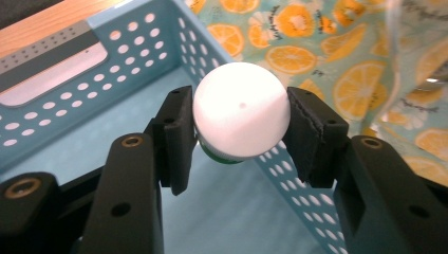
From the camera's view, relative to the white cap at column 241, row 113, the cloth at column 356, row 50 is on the right.
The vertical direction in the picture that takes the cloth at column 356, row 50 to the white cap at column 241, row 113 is down.
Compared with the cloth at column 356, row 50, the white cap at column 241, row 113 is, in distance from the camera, closer.
